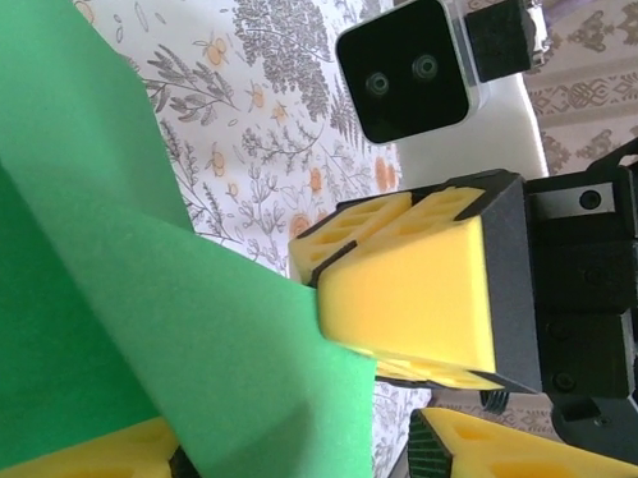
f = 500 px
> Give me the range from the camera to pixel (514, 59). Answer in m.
0.160
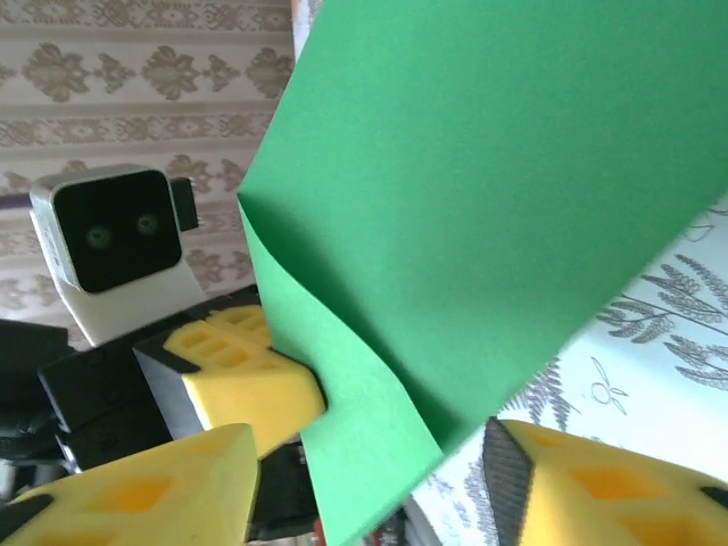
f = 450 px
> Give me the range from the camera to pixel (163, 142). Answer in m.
0.614
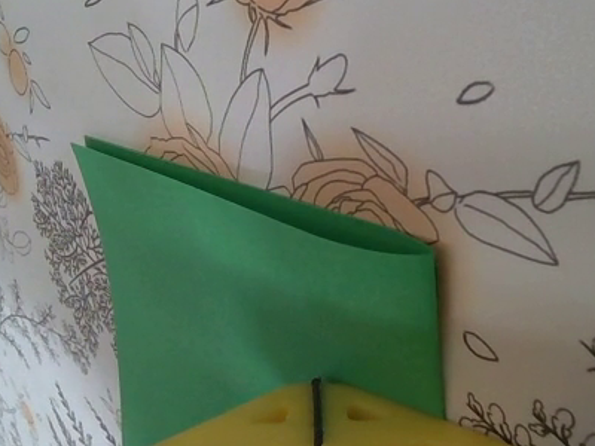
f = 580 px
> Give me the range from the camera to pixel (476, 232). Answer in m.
0.064
